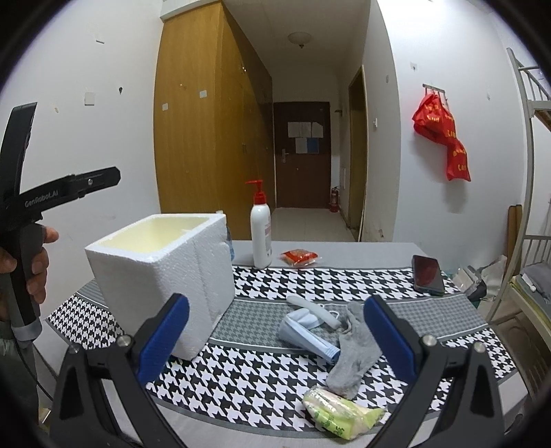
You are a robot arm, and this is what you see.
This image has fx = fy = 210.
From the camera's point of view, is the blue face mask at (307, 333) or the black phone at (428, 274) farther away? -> the black phone
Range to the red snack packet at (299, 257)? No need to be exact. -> 49 centimeters
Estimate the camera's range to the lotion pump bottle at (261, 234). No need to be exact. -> 46 centimeters
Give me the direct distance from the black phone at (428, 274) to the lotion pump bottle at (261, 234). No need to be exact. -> 40 centimeters
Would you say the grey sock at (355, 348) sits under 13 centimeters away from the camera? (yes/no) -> no
